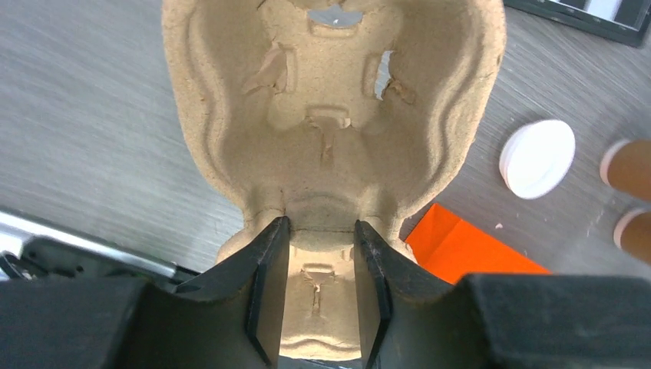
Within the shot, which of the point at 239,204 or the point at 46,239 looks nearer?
the point at 239,204

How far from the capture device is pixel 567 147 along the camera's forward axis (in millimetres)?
379

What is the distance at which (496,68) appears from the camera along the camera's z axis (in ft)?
0.318

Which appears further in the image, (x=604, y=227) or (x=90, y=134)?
(x=604, y=227)

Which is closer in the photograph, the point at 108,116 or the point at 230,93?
the point at 230,93

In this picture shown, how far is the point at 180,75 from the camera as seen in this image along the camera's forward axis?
105mm

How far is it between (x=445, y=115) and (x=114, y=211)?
0.322m

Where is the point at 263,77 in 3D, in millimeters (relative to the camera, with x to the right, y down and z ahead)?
(-24, -43, 132)

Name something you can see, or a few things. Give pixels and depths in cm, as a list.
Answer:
- pulp cup tray [230,92]: 11.5 cm

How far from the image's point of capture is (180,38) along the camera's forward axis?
0.323ft

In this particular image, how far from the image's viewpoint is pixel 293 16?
0.121 meters

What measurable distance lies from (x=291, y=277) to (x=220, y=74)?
3.80 inches

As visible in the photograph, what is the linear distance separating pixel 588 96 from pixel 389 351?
0.450 meters

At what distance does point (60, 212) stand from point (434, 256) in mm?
366

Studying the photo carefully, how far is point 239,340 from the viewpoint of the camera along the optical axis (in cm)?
6.7

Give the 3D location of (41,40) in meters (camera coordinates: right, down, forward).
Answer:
(-0.230, -0.119, 0.267)

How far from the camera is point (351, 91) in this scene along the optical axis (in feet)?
0.455

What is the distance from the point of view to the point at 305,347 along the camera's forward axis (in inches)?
6.29
